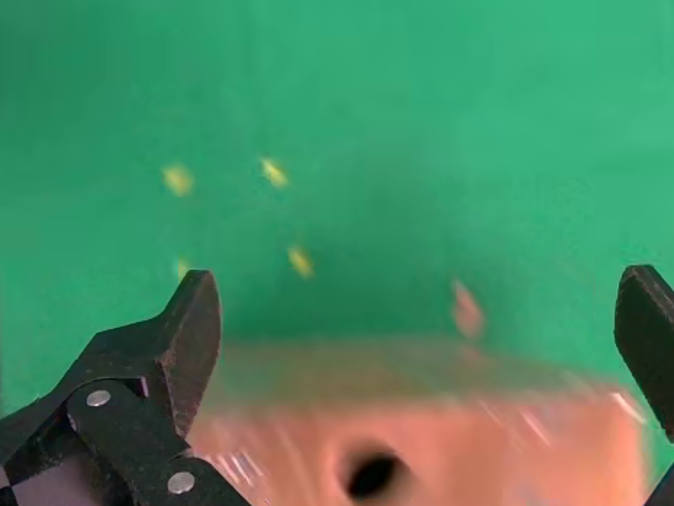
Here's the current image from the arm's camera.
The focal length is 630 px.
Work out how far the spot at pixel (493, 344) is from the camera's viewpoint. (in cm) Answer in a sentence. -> The depth is 42.3 cm.
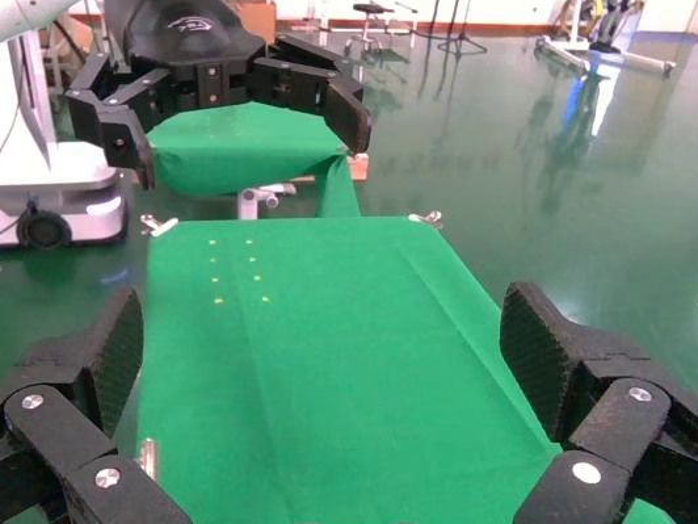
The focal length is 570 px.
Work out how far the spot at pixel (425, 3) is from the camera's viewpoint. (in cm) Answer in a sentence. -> The depth is 467.2 cm.
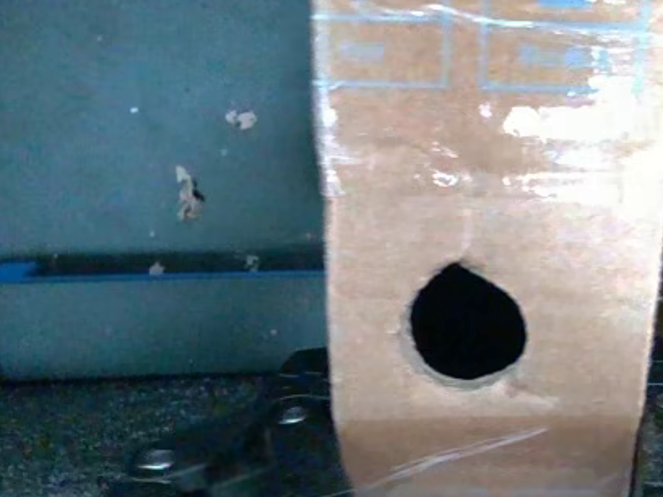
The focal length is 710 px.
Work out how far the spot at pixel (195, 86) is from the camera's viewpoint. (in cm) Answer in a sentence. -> The depth is 24.0 cm.
